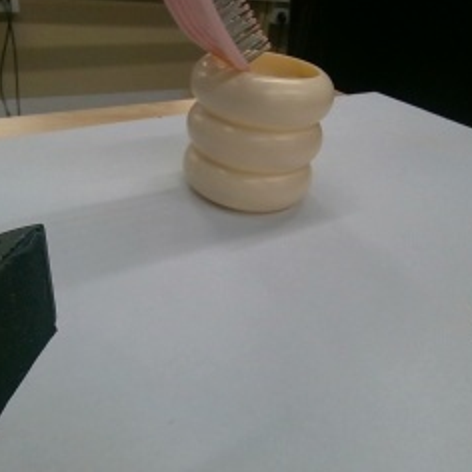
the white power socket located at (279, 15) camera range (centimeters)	179
